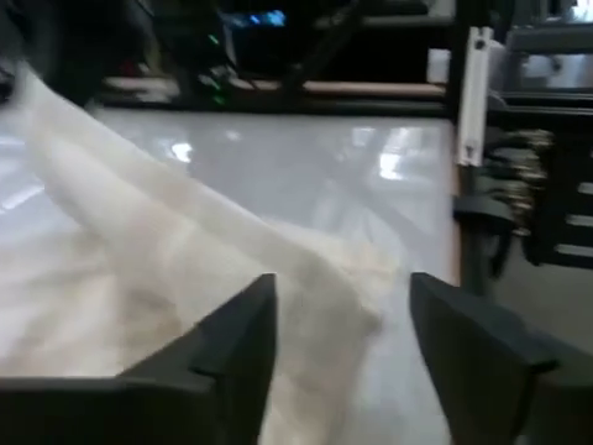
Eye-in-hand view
Q: What's the depth to the spot at pixel (382, 236) (cm)? Return JSON.
A: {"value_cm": 29.8}
Q: Depth reading at the spot at pixel (357, 139) (cm)? Return JSON.
A: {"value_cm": 46.3}
Q: Check which of the spot at pixel (442, 357) and the spot at pixel (320, 90) is farther from the camera. Return JSON.
A: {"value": "spot at pixel (320, 90)"}
Q: is the spot at pixel (198, 157) behind the spot at pixel (37, 125) depth-wise
Return JSON.
A: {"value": true}
Q: How far apart are the spot at pixel (382, 236) and the spot at pixel (320, 90) in real space, point to point (cm)? Return JSON.
A: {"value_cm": 33.0}
